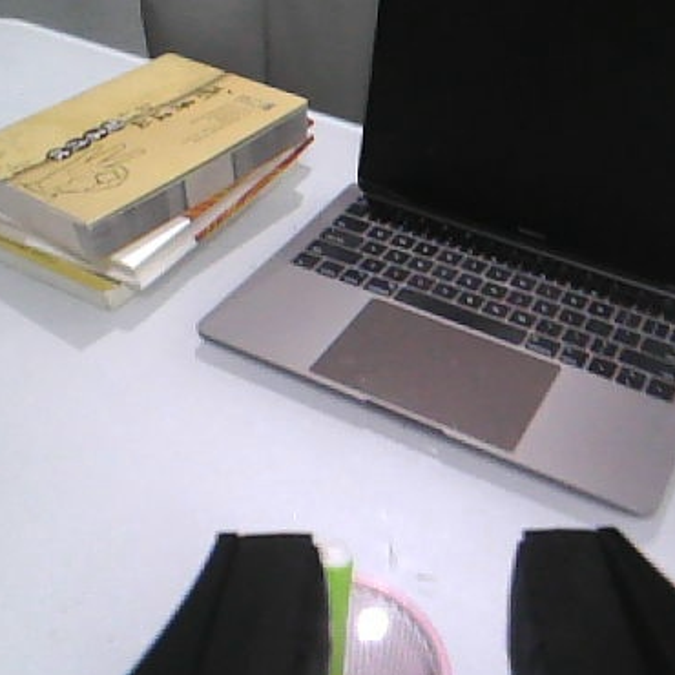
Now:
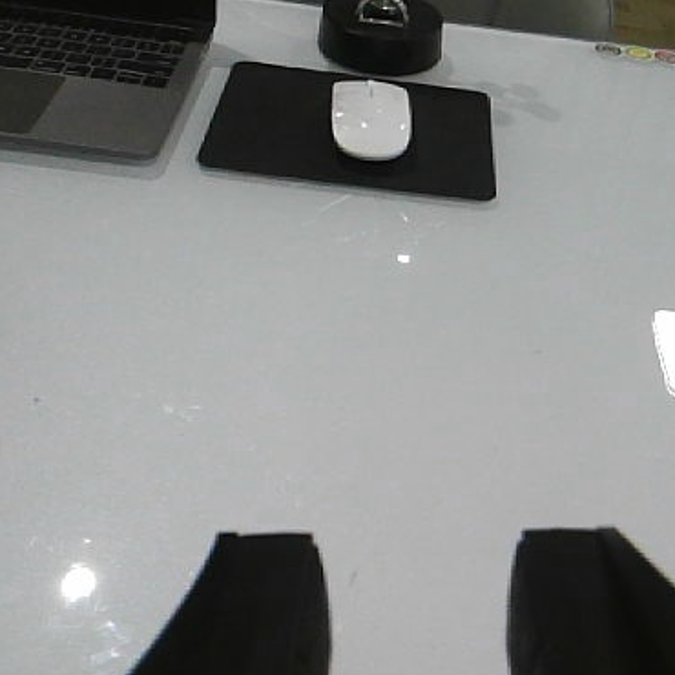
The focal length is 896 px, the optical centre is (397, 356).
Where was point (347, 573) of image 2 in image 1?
out of view
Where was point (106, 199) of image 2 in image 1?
hidden
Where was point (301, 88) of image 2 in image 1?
out of view
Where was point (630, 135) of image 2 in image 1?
out of view
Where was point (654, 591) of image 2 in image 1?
on the gripper
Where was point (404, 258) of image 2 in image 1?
out of view
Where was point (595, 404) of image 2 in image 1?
out of view
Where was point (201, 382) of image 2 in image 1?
out of view
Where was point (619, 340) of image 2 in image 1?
out of view
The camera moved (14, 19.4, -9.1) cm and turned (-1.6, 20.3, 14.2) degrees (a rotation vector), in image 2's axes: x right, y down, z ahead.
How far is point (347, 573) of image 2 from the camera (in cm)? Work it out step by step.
Match in image 1: out of view, so can't triangulate
Depth by eye ≈ 39.3 cm
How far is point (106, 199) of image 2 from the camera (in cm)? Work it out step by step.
Match in image 1: hidden, so can't triangulate
Depth by eye ≈ 57.2 cm
